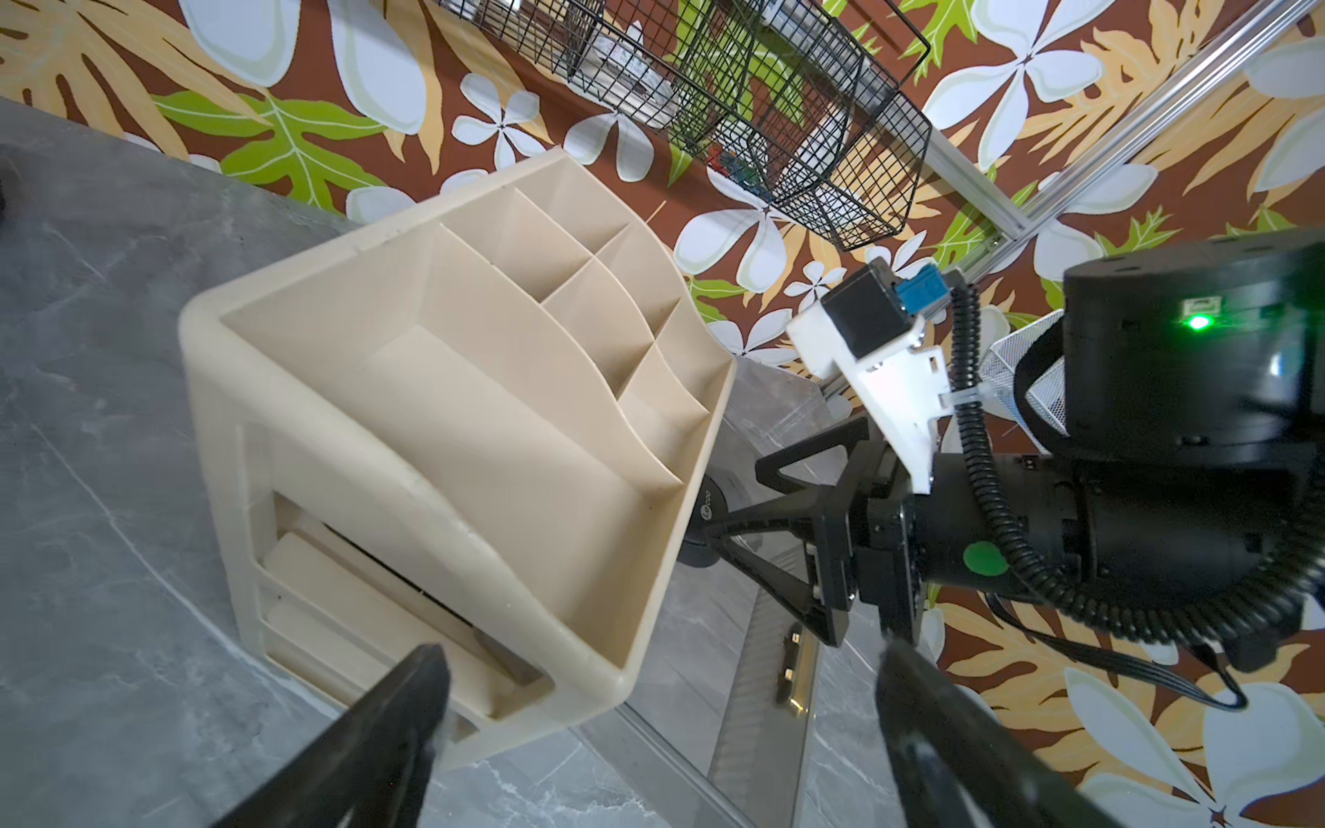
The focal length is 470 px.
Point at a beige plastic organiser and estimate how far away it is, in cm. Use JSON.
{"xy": [462, 383], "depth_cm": 20.6}
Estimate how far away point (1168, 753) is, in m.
0.502
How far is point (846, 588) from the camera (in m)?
0.192
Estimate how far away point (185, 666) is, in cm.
27.5
